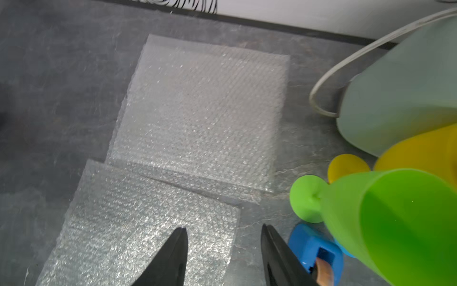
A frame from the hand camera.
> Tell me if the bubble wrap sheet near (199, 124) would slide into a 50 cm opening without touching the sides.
Yes
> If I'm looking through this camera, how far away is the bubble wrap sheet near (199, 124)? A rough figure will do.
Approx. 31 cm
